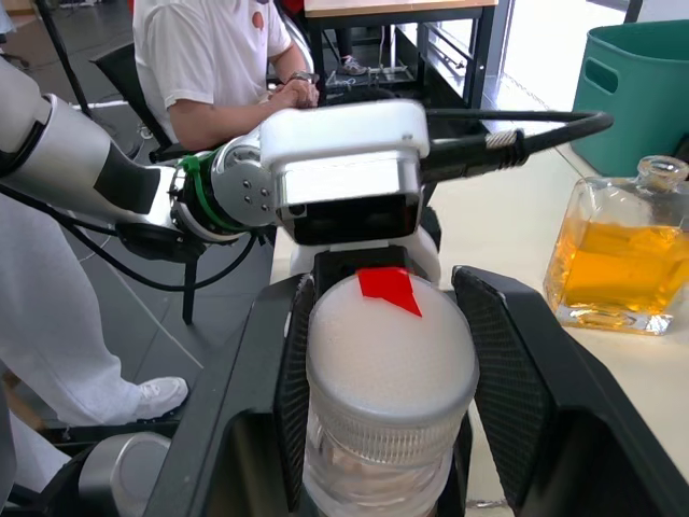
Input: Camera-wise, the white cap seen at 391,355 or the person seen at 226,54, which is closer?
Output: The white cap is the nearer one.
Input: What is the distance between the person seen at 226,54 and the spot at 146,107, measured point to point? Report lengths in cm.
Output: It's about 26.1 centimeters.
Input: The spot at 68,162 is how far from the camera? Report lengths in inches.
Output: 10.2 inches.
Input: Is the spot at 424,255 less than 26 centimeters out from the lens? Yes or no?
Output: yes
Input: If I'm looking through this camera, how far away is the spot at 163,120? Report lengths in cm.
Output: It's about 95.2 centimeters away.
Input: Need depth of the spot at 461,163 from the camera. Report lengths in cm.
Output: Roughly 13.2 centimeters from the viewpoint.
